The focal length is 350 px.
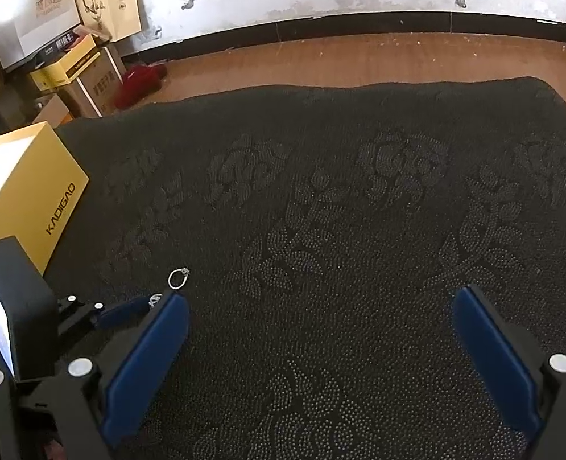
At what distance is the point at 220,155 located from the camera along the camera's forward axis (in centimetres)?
38.6

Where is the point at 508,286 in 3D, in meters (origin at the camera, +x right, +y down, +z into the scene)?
(0.171, 0.047, 0.226)

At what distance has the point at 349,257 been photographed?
27.7cm

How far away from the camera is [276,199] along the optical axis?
33.0 cm

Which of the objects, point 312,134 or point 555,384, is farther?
point 312,134

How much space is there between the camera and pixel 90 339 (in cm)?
28.7

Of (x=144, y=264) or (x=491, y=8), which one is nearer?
(x=144, y=264)

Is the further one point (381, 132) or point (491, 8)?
point (491, 8)

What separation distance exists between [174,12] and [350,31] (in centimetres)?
85.8

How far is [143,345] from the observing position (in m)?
0.086

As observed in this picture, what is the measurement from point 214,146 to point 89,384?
0.359 m

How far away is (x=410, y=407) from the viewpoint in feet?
0.659

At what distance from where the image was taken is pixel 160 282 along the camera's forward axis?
30.6 cm

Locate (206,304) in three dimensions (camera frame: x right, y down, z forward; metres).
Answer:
(-0.065, 0.063, 0.283)

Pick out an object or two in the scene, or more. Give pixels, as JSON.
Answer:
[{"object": "ring", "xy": [177, 279]}]

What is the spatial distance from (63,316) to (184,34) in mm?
1658

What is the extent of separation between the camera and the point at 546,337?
19.4cm

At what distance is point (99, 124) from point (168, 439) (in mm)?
493
